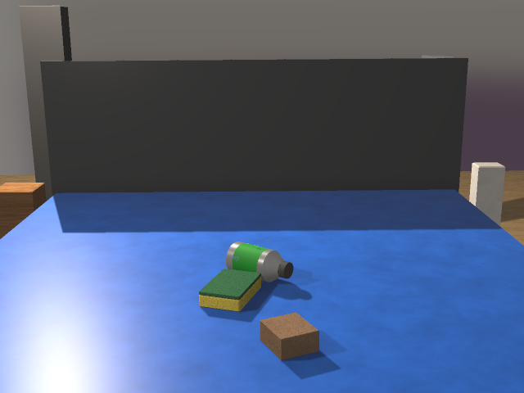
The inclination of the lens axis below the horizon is 15°.
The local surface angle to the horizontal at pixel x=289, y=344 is 90°.
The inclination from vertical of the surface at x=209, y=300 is 2°.
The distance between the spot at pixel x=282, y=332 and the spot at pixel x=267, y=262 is 25.2 centimetres.
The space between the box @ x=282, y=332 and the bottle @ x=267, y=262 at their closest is 16.9 centimetres.
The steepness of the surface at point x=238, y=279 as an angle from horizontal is 0°.
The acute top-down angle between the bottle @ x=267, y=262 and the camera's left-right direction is 37°.
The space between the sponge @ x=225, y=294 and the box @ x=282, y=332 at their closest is 10.2 centimetres.
